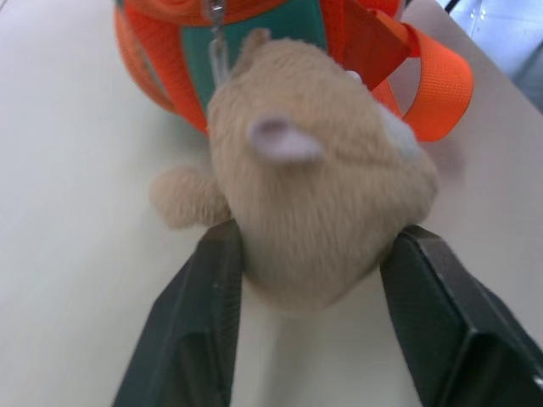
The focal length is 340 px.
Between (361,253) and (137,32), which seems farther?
(137,32)

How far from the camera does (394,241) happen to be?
0.272ft

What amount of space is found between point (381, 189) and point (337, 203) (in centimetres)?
1.1

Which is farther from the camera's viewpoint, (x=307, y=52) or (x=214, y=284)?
(x=307, y=52)

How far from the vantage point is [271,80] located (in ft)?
0.285

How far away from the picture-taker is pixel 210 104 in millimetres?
95

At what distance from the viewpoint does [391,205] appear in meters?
0.079

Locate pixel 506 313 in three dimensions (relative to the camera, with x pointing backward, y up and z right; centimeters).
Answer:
(-6.2, -2.0, 4.4)

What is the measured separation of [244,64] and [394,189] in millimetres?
53

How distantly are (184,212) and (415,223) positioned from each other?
0.066m

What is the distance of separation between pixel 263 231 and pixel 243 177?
0.046ft

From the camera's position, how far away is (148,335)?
0.062 meters

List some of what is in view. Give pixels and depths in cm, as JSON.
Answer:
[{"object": "hamster", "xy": [314, 177], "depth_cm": 7.7}]

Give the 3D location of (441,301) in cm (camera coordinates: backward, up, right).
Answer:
(-6.3, -1.8, 3.3)

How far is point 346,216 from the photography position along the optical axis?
0.254ft

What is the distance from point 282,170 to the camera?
0.254 feet

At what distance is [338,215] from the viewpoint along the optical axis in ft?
0.254
